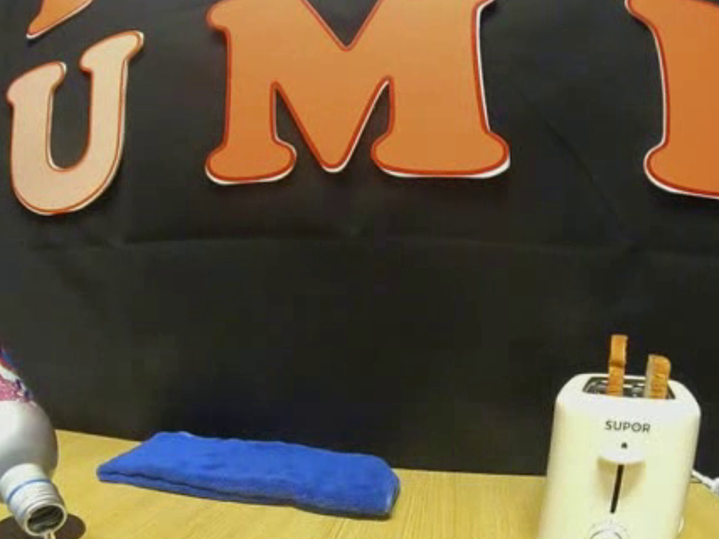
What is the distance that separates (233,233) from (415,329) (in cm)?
25.3

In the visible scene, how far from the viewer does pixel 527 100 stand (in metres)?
0.523

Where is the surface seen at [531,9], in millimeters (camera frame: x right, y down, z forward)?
(190, -339, 513)

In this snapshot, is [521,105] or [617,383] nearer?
[617,383]

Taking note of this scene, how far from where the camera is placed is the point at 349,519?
1.517 feet

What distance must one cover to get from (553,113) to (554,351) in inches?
11.18

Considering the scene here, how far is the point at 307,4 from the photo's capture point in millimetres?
597

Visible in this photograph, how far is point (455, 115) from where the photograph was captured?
1.805ft

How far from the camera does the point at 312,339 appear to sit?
24.33 inches

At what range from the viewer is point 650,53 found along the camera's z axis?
471 millimetres

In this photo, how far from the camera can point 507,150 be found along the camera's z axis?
53.5cm

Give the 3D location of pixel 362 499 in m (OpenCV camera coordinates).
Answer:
(0.006, 0.253, 0.480)

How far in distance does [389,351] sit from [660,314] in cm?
30.3

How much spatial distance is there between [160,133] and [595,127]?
522mm

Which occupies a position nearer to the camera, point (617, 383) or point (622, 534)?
point (622, 534)

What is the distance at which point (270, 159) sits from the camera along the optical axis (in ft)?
2.037

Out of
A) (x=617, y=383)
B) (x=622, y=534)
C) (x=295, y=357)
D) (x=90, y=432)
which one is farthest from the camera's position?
(x=90, y=432)

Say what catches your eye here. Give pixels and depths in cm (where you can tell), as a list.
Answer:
- cream toaster (615,472): 32.3 cm
- blue folded cloth (250,472): 53.8 cm
- dark round coaster (21,536)
